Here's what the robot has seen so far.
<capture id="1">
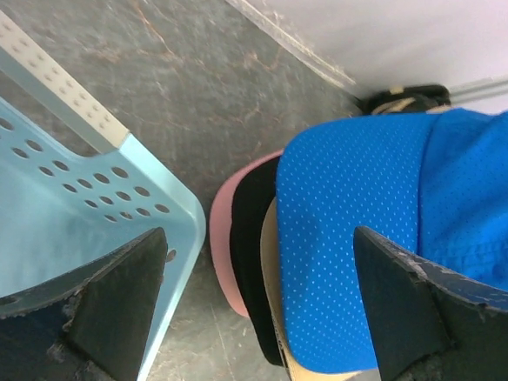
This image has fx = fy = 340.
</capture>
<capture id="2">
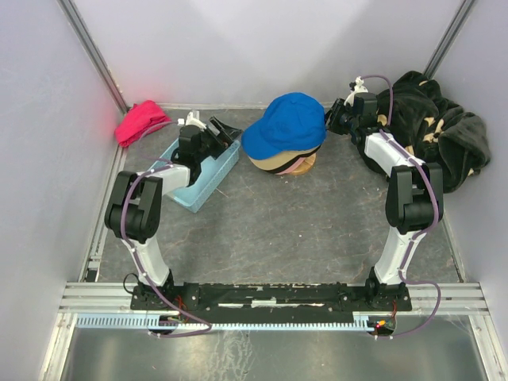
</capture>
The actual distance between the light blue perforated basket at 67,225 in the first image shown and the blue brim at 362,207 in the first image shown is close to 6.8 inches.
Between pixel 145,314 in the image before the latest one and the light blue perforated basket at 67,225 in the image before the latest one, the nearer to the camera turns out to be pixel 145,314 in the image before the latest one.
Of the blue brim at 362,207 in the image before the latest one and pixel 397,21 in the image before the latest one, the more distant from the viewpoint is pixel 397,21 in the image before the latest one.
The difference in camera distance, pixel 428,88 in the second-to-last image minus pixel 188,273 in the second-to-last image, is 19.5 inches.
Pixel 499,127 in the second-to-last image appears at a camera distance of 7.6 inches.
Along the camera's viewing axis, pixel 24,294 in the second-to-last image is 3.1 inches out.
